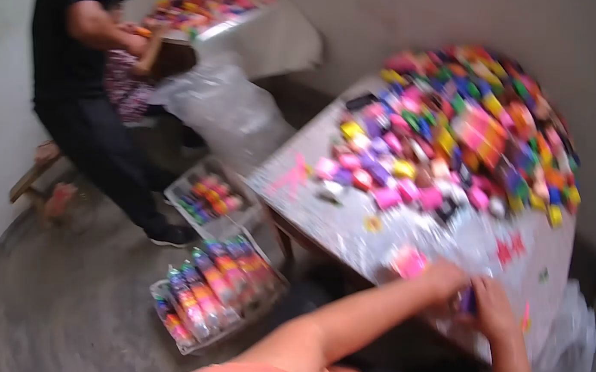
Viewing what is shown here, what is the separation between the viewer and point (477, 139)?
0.583m

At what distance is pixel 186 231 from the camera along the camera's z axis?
131.9 centimetres

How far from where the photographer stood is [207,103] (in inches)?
42.71

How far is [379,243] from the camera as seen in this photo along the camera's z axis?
1.875 ft

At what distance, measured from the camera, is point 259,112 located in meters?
1.221

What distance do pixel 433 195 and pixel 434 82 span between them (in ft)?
1.352

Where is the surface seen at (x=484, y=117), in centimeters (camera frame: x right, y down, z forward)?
(52.0, -17.2, 58.1)

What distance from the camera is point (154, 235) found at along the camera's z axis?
113.3 centimetres

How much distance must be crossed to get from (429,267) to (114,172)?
1.138m

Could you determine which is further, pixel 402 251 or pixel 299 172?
pixel 299 172

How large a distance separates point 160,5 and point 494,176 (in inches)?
79.94

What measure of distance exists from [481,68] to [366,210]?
2.082 ft

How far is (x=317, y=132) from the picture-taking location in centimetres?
80.4

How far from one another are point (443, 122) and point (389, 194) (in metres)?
0.278

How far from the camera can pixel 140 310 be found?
1.062 metres

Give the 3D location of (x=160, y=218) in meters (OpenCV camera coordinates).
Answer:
(-0.677, 0.177, 1.192)

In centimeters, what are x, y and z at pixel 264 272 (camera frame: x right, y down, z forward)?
(-12.3, 33.7, 98.9)

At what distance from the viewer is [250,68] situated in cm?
129.8

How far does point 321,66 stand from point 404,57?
53.2 cm
